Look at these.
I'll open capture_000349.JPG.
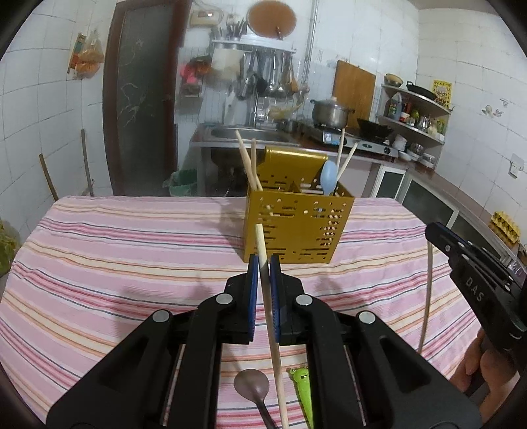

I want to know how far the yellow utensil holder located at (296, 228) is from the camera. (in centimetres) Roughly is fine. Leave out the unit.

29

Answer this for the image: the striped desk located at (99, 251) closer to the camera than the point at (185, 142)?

Yes

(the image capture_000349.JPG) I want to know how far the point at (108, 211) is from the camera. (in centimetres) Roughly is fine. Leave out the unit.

35

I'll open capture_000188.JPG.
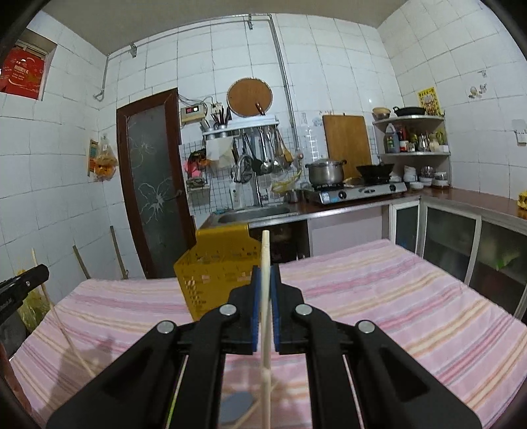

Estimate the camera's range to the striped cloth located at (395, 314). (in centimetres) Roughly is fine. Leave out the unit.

26

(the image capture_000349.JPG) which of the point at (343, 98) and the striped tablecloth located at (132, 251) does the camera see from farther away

point at (343, 98)

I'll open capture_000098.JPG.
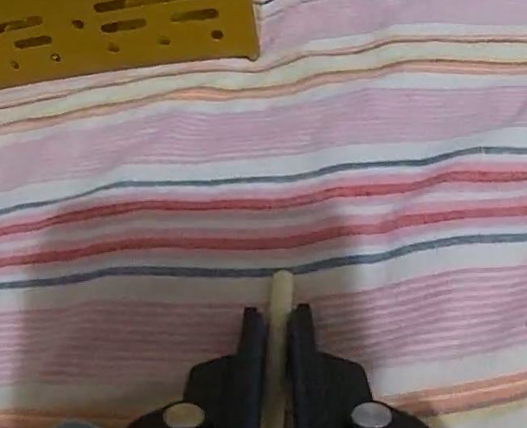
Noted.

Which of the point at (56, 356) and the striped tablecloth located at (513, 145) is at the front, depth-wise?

point at (56, 356)

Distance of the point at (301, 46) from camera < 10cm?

No

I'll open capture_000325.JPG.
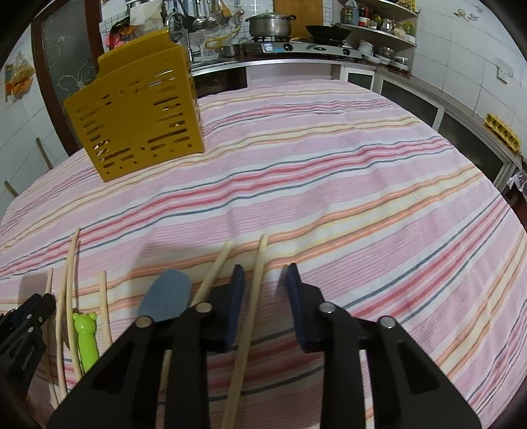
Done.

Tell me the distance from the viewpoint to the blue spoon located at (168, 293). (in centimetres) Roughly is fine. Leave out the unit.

11

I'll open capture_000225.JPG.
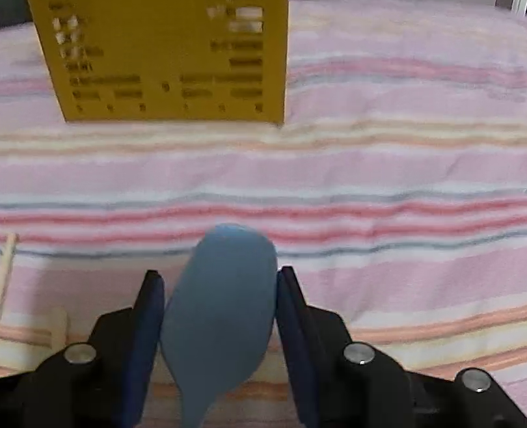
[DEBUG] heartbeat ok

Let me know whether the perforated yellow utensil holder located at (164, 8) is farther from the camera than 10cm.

Yes

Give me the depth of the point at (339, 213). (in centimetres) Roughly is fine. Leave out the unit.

20

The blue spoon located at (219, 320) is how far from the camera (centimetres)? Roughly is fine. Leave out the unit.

11

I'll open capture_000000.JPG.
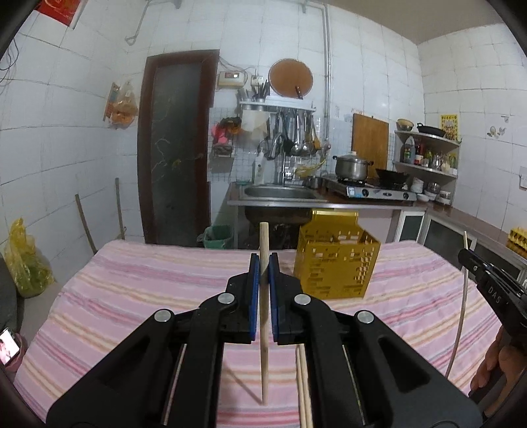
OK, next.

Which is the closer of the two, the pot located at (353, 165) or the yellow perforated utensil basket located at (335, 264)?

yellow perforated utensil basket

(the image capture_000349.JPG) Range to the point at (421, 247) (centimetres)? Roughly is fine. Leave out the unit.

38

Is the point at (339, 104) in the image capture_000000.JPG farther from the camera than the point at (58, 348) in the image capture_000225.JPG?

Yes

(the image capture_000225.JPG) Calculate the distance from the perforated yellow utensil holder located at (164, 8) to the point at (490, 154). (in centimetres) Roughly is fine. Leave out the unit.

22

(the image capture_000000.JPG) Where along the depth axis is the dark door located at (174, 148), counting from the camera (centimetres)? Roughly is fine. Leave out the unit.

149

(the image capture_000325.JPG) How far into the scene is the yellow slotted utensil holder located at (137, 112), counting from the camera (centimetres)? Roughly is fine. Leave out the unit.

16

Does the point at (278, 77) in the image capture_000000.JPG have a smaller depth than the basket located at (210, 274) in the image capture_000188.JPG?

No

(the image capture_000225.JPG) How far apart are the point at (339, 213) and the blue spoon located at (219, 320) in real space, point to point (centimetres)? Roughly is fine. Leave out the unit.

10

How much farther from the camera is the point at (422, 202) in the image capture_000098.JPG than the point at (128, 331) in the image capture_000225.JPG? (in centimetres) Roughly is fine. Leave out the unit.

6

